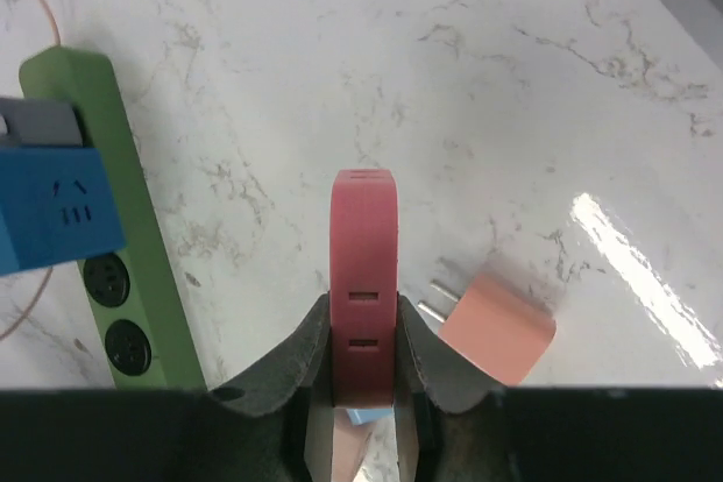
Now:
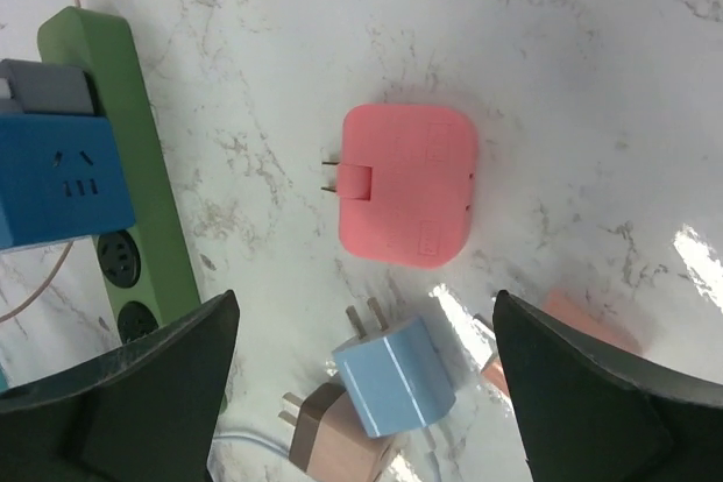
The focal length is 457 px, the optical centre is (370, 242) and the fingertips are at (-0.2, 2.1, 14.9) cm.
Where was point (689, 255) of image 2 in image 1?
[605, 254]
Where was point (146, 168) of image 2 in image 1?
[131, 194]
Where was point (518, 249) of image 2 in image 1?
[474, 255]
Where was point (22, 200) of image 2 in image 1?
[28, 227]
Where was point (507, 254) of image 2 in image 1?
[466, 258]
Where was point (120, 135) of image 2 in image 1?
[108, 164]
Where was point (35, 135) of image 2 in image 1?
[36, 167]
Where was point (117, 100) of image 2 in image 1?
[103, 132]
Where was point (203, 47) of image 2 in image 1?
[186, 83]
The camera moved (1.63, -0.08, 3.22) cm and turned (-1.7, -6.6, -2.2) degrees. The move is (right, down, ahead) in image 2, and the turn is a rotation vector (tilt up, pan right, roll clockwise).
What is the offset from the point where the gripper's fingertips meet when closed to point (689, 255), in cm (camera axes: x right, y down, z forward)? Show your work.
Match in image 1: (605, 254)
Lens distortion: small, but the parallax is too slight for a reliable depth
Estimated depth: about 15.7 cm
Right of the camera: about 11.1 cm
Down from the camera: about 0.5 cm
From the fingertips = (right, down, depth) - fingertips = (11.1, 0.5, 15.7) - (-0.2, 2.1, 14.9) = (11.3, -1.6, 0.8) cm
Would the fingertips close on that exact spot? no
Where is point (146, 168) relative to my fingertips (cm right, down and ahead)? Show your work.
Match in image 1: (131, 194)
Lens distortion: small
With the camera's turn undone = (131, 194) rotated by (1.7, 6.6, 2.2) degrees = (196, 175)
Shift in x = 196 - 146 = 50 px
Pixels from centre = 196 - 370 = -174 px
Depth = (focal length * move right - pixels from centre * move ahead) / shift = (457 * 1.63 - (-174) * 3.22) / 50 = (744.91 - (-560.28)) / 50 = 1305.19 / 50 = 26.1 cm
Right of the camera: about -12.9 cm
Down from the camera: about -4.2 cm
From the fingertips = (right, down, depth) - fingertips = (-12.9, -4.2, 26.1) - (-0.2, 2.1, 14.9) = (-12.7, -6.3, 11.2) cm
Would the fingertips close on that exact spot? no
